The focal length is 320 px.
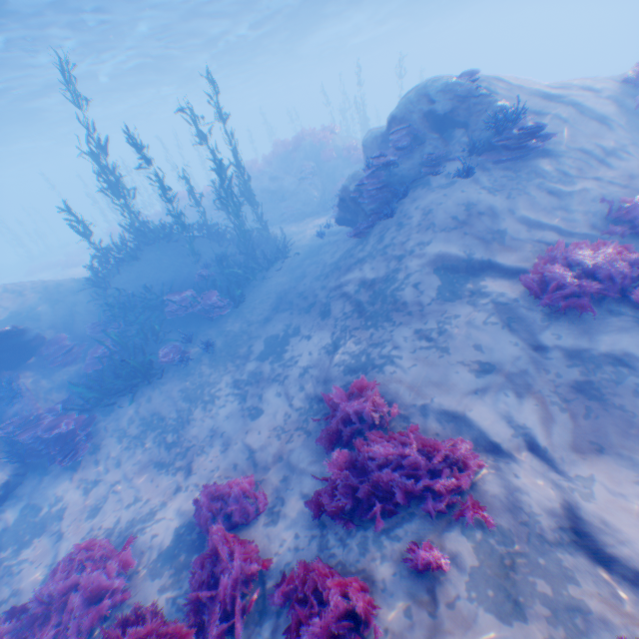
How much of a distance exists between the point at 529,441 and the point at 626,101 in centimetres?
1102

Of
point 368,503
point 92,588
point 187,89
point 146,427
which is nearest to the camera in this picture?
point 368,503

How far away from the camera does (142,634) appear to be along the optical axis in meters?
3.78

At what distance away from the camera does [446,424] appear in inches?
215

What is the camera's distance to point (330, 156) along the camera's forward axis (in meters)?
20.4

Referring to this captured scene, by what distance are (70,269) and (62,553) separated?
28369 mm

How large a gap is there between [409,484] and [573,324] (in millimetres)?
4167

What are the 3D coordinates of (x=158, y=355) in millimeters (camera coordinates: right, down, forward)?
(-5776, 1305, 11445)

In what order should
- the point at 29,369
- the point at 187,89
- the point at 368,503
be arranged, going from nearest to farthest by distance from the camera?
the point at 368,503
the point at 29,369
the point at 187,89

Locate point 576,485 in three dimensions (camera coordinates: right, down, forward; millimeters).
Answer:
(3366, 2177, 4184)

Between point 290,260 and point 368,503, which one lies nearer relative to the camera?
point 368,503

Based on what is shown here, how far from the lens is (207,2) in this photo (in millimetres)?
19828

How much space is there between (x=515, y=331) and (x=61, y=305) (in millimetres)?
15796

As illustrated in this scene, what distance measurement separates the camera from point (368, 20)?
3566 centimetres

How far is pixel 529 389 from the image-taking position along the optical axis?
534 cm

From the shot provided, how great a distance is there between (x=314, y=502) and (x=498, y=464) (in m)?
2.83

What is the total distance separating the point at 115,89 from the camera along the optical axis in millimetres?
30875

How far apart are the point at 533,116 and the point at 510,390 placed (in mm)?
8765

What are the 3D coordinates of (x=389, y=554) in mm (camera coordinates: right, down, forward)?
(881, 2942, 3998)

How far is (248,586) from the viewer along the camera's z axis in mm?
4688

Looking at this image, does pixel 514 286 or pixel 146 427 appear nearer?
pixel 514 286

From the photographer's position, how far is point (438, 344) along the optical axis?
6590 mm

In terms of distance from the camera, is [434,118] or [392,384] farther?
[434,118]
